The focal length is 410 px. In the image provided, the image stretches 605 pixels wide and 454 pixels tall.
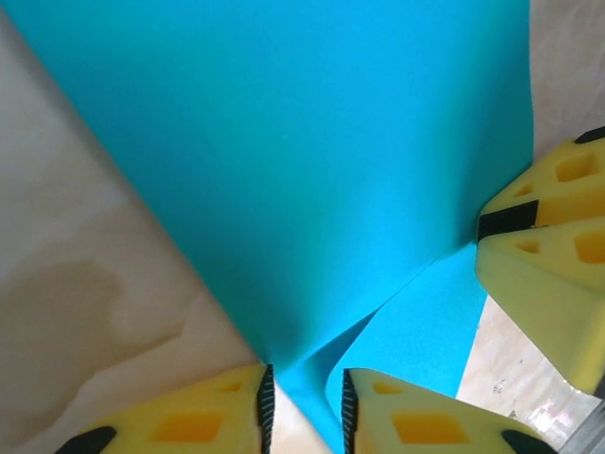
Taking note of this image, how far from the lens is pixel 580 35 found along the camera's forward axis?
117 mm

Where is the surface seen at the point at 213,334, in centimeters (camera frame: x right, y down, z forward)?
(-1.8, 2.2, 8.5)

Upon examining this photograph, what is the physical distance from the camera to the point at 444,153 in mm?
103

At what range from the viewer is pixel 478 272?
0.116 metres

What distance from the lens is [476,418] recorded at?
6.7cm

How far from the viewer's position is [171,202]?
2.76 inches

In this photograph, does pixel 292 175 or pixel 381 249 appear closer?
pixel 292 175

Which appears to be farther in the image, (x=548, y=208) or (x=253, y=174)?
(x=548, y=208)

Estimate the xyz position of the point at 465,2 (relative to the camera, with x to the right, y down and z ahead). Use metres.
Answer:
(0.035, -0.048, 0.089)

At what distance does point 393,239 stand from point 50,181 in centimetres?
7.5

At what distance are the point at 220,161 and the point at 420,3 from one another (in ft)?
0.170

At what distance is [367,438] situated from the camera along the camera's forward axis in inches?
2.65

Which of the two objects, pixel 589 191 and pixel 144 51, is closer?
pixel 144 51

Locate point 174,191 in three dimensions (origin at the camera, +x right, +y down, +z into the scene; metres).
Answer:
(-0.022, -0.006, 0.070)

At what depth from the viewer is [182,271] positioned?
2.99 inches

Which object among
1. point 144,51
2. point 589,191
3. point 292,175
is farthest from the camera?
point 589,191

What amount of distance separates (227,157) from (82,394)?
5.0cm

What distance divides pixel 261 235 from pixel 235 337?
0.077 ft

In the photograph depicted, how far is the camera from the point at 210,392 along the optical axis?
0.076 m

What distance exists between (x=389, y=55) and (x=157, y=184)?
5.2cm

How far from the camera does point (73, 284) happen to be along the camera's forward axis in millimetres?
66

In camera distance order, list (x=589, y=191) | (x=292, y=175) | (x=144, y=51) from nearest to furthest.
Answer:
1. (x=144, y=51)
2. (x=292, y=175)
3. (x=589, y=191)
